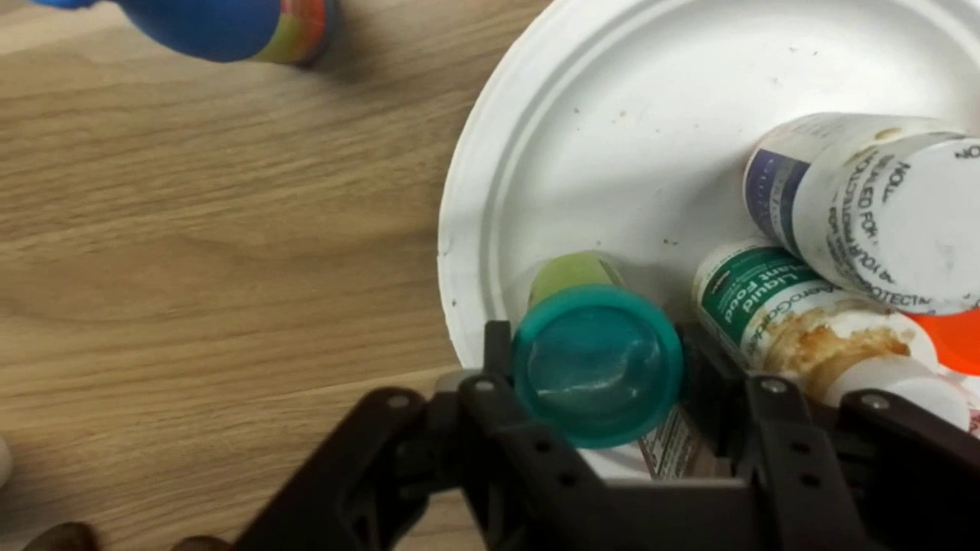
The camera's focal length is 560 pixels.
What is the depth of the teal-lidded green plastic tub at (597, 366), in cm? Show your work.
Physical size ≈ 5.1 cm
Edge pixels: (530, 307), (665, 418)
Apparent size = √((665 - 530)² + (418 - 307)²) = 175 px
Distance = focal length × physical size / apparent size = 560 × 5.1 / 175 = 16.3 cm
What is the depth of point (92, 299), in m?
0.233
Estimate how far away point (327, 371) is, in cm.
24.0
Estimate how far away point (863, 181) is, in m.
0.127
